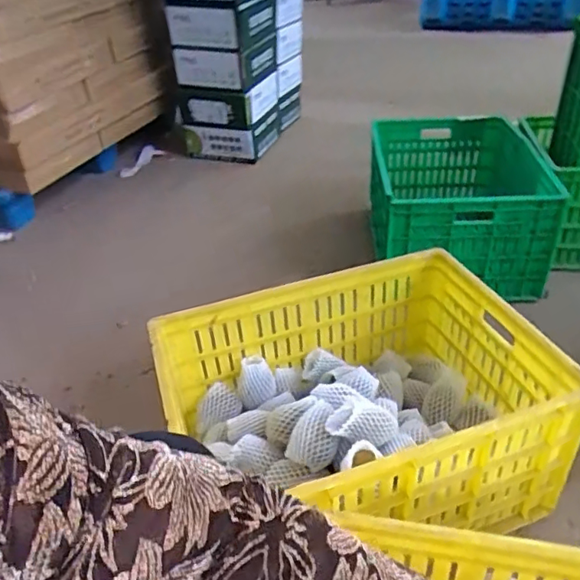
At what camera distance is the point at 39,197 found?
140.0cm

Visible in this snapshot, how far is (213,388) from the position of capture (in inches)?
34.08

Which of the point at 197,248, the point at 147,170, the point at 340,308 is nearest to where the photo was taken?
the point at 340,308

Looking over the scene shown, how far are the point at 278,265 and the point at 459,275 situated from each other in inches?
36.39

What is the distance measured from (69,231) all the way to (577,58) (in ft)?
4.39

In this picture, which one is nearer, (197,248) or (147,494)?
(147,494)

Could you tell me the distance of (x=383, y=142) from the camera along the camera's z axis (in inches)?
56.96

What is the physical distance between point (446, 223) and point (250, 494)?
89.1 centimetres

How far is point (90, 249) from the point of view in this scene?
1.53m

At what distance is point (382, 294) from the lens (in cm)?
89.7

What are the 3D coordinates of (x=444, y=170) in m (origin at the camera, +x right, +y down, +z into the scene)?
(0.436, -0.339, 1.507)

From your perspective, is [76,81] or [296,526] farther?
[76,81]

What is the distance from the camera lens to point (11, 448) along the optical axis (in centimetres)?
18.9

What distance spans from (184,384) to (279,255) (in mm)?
874

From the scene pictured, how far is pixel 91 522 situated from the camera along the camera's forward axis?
0.21 meters

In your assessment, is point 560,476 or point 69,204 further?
point 69,204

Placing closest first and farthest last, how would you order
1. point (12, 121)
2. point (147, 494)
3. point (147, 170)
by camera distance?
point (147, 494), point (12, 121), point (147, 170)

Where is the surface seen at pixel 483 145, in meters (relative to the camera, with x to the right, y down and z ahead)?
(0.524, -0.390, 1.441)

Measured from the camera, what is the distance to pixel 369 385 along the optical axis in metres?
0.78

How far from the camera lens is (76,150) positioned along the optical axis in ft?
4.58

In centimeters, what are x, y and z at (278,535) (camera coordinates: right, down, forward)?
(-0.6, 13.3, 29.0)

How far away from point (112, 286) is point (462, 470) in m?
1.28

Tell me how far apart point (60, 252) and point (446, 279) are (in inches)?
44.05
